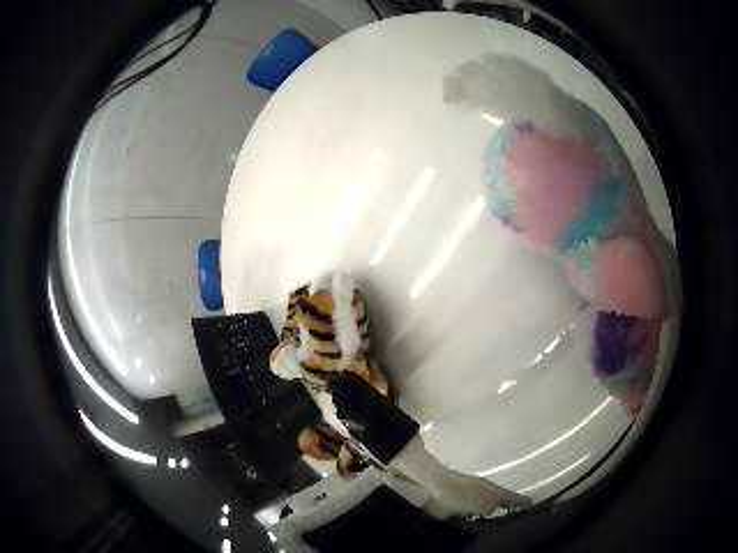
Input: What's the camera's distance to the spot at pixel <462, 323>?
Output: 10.9 cm
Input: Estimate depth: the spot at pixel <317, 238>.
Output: 18.9 cm
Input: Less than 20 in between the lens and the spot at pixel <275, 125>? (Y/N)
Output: Y
